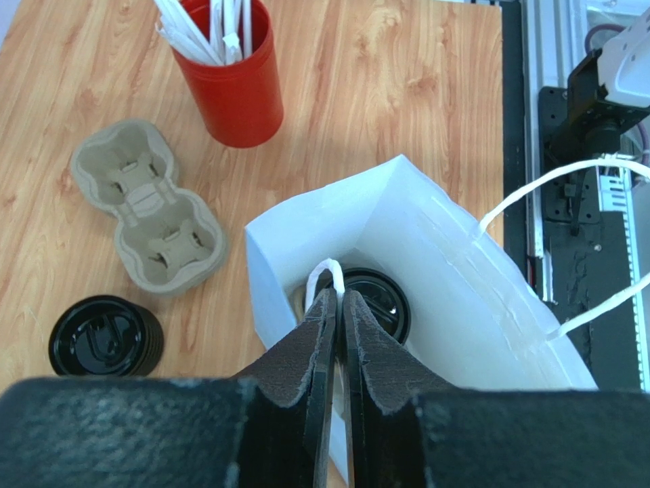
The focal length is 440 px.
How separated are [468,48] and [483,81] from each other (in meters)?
0.060

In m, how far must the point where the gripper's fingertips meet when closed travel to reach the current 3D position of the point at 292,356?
0.062

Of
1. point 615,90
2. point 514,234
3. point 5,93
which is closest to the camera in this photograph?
point 615,90

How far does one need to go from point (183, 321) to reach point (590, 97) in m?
0.504

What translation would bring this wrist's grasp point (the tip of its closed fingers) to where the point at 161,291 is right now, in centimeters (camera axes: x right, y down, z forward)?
(-17.2, 2.9, 30.7)

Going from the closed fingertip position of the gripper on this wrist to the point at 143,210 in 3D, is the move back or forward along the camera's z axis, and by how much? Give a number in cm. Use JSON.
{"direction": "forward", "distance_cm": 33.4}

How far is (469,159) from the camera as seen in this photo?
576 millimetres

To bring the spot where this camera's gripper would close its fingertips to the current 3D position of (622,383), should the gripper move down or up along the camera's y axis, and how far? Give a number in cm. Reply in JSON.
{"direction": "down", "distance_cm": 13.7}

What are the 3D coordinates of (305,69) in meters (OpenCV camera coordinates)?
(-0.027, -0.244, 0.619)

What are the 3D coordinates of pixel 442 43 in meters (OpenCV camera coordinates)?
(0.172, -0.293, 0.635)

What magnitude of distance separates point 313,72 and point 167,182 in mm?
263

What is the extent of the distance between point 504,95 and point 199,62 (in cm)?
41.7

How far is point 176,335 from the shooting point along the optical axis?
19.88 inches

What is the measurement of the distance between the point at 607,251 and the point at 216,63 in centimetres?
50.7

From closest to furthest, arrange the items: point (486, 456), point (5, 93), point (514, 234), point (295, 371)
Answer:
point (486, 456), point (295, 371), point (514, 234), point (5, 93)

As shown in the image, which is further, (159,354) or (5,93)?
(5,93)

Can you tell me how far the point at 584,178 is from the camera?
55.3cm

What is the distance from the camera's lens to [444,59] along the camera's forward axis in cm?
62.6

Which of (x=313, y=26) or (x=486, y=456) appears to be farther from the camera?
(x=313, y=26)

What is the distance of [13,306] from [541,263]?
62.7 centimetres

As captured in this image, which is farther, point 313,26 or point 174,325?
point 313,26

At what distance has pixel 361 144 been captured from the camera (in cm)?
58.2

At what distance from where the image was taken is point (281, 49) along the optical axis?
62.9cm

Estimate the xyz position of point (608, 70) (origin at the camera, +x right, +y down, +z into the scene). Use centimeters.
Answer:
(27.9, -17.1, 42.0)

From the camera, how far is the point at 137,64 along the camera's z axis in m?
0.620

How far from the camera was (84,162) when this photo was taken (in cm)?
50.7

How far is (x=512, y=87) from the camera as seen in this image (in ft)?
2.019
